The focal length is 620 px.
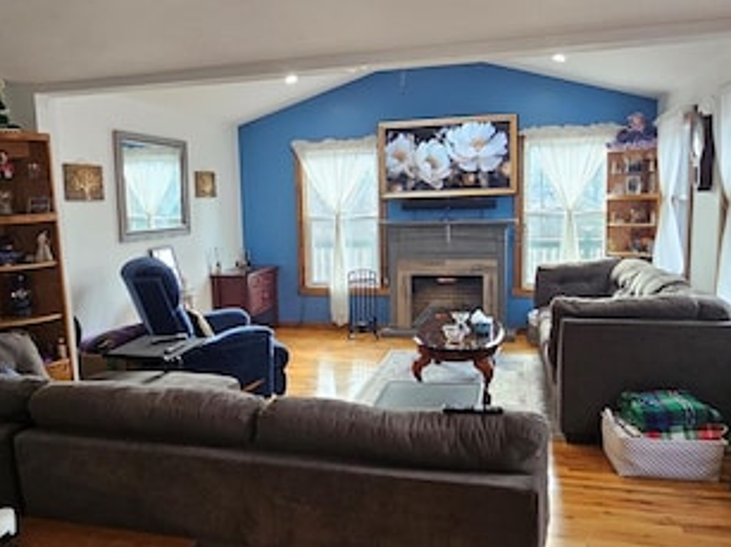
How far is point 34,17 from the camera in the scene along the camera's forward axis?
2.35 m

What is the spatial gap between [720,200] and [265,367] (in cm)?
307

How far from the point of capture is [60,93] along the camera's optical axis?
357cm

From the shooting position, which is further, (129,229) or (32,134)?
(129,229)

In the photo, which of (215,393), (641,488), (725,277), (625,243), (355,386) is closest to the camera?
(215,393)

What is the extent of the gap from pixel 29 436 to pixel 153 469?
0.42m

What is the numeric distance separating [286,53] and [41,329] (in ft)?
7.14

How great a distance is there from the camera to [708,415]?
10.3 ft

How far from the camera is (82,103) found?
4.38 metres

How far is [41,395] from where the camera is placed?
1853 mm

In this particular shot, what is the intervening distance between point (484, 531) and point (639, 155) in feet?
16.3

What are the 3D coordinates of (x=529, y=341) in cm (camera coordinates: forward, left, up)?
(575, -149, -62)

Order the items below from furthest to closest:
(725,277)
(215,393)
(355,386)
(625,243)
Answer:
(625,243), (355,386), (725,277), (215,393)

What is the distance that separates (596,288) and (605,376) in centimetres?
206

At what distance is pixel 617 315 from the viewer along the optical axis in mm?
3428

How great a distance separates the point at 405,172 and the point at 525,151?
116 centimetres

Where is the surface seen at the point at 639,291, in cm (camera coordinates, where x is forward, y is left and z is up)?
(441, -190, -13)

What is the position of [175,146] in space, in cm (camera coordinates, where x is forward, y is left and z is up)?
(551, 173, 115)

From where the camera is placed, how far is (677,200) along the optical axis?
506cm

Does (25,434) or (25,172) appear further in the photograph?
(25,172)

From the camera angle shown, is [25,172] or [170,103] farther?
[170,103]

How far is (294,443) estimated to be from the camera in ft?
5.53

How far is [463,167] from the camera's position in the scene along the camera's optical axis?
242 inches
